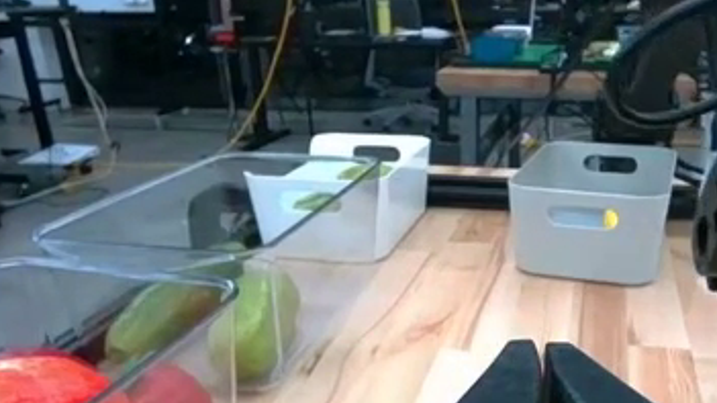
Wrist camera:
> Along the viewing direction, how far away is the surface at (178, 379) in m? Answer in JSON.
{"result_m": 0.30}
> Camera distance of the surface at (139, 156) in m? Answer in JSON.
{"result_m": 4.44}
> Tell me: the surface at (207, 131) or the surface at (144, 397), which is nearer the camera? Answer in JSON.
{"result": "surface at (144, 397)"}
